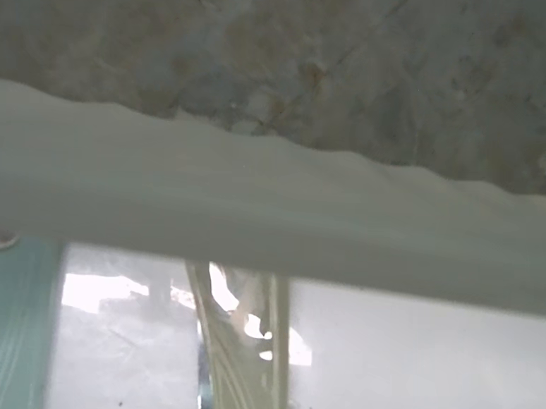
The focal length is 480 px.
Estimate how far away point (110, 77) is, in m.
0.098
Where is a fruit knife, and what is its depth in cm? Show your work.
Position in the image: (250, 396)
Opposite edges: (200, 392), (288, 389)
Span in pixels = sqrt((288 - 200)^2 + (392 - 389)^2) = 88 px
True span ≈ 2.4 cm
Distance = focal length * true span / span in pixels = 480 * 2.4 / 88 = 13.1 cm
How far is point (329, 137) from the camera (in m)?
0.108
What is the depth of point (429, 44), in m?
0.103
